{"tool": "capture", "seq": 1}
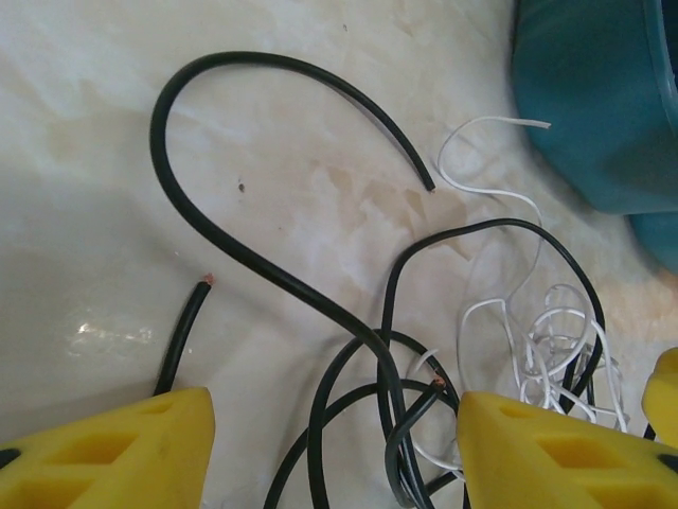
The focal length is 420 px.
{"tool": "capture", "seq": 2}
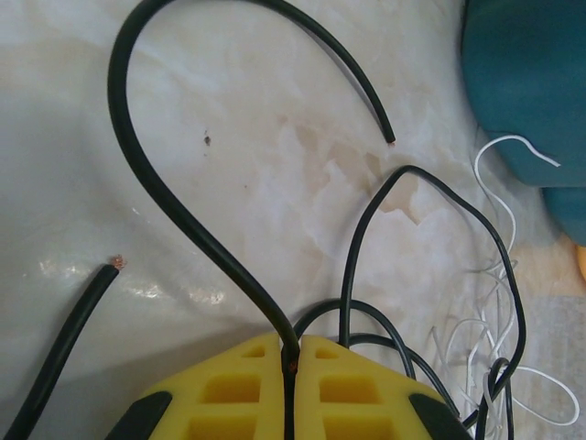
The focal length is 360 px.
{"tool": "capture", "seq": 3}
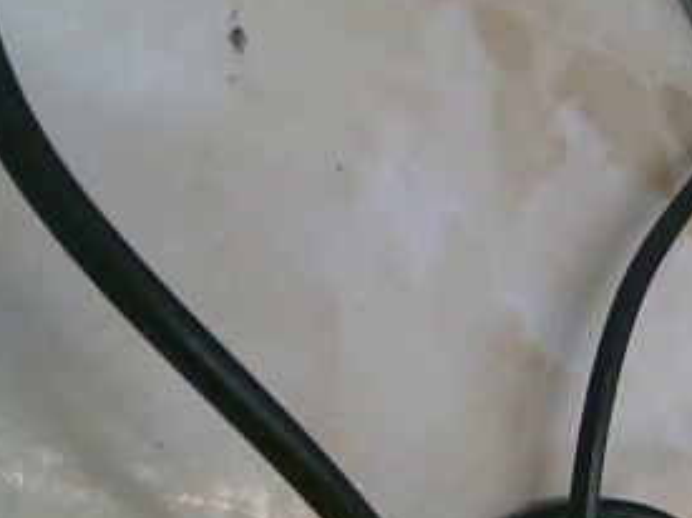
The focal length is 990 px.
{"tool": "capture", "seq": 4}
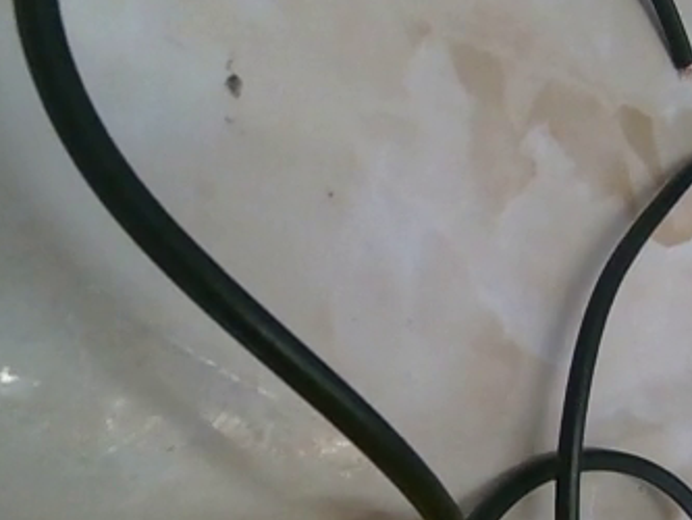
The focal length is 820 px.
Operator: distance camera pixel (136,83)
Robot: 3.2 inches
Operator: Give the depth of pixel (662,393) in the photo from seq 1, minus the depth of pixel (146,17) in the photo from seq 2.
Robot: 1.7 inches
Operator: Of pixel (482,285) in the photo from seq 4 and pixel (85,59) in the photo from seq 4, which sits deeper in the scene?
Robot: Pixel (482,285) in the photo from seq 4
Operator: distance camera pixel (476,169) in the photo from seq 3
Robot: 4.3 inches
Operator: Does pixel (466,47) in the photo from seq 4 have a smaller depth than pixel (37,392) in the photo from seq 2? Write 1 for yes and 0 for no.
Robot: 0
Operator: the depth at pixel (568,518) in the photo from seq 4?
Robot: 4.1 inches
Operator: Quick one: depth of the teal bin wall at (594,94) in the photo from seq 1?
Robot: 7.0 inches
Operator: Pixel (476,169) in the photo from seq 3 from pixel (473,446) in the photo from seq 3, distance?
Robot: 1.2 inches
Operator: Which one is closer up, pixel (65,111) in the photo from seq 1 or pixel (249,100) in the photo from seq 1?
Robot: Pixel (65,111) in the photo from seq 1
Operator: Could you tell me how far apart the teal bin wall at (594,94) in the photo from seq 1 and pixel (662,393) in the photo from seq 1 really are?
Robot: 4.9 inches
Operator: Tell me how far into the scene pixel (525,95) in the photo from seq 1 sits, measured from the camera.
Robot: 8.0 inches
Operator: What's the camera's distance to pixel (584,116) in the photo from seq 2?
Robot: 6.4 inches
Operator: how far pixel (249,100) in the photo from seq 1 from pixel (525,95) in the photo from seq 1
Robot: 5.9 inches
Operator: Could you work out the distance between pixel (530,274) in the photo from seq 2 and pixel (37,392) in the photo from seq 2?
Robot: 12.6 inches
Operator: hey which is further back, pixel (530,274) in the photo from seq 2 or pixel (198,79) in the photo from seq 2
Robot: Pixel (530,274) in the photo from seq 2
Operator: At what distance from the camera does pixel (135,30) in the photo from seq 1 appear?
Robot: 3.9 inches
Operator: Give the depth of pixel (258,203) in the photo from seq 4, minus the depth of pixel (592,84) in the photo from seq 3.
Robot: -1.4 inches
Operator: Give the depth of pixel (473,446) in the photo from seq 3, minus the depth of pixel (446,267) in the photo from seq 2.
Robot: -2.8 inches
